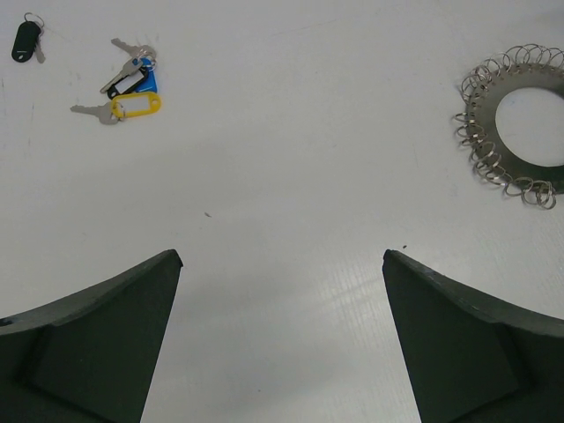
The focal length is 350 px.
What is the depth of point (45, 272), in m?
0.303
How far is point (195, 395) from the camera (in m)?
0.277
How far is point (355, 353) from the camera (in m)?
0.282
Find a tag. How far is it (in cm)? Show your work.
Pixel: (139, 103)
Opposite edges: (112, 108), (160, 101)
Apparent size = √((160 − 112)² + (108 − 101)²) = 49 px
Real size ≈ 4.7 cm
Depth = focal length × real size ÷ apparent size = 350 × 4.7 ÷ 49 = 33.6 cm
